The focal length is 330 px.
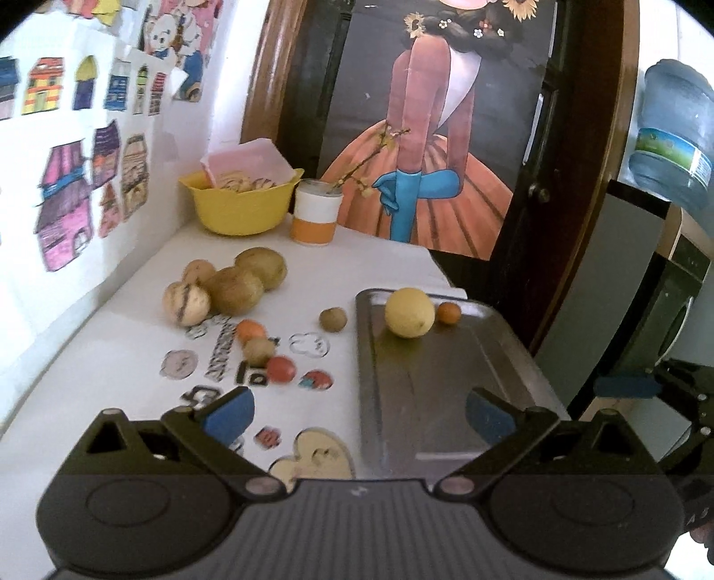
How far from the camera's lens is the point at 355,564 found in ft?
0.131

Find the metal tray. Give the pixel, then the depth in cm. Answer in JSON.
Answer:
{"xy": [446, 392], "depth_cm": 30.7}

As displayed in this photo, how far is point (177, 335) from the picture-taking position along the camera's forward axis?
293 millimetres

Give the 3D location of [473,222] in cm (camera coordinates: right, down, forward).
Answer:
(35.0, -27.0, 95.1)

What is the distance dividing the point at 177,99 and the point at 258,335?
0.392 meters

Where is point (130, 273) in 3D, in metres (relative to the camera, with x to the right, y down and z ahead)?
(-0.301, -0.049, 0.359)

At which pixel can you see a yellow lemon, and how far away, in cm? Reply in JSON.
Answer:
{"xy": [409, 312], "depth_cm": 35.1}

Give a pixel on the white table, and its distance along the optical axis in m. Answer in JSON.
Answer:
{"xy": [111, 357], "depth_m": 0.240}

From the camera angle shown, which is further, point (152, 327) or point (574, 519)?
point (152, 327)

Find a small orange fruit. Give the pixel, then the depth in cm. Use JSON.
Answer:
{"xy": [447, 312], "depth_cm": 40.8}

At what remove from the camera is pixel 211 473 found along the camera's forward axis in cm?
6.4

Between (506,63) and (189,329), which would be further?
(506,63)

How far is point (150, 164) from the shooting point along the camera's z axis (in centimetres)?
34.5

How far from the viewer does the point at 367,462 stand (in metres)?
0.212

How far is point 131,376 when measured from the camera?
23.0 centimetres

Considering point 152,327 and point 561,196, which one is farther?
point 561,196

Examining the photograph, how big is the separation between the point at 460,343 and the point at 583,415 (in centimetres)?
61.3

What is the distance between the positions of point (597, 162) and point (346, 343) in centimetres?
87.4

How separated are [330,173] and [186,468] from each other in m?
0.876

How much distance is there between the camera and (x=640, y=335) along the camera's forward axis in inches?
22.59

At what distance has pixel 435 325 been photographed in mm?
412
